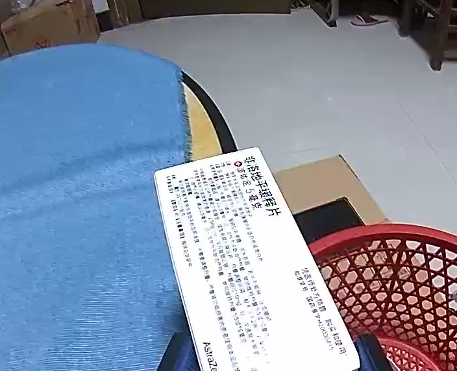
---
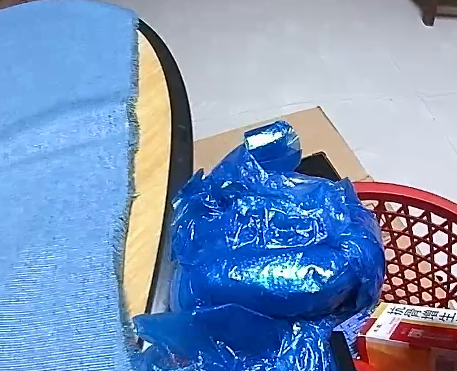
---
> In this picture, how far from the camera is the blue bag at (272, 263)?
11 centimetres
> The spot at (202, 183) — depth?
13 centimetres
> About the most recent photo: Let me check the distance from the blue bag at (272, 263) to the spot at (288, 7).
189 centimetres
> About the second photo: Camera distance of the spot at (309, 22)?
164 centimetres
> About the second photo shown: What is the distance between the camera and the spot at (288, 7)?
176 centimetres
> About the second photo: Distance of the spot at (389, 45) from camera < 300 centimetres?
yes
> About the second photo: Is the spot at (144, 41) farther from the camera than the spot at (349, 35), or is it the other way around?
the spot at (349, 35)
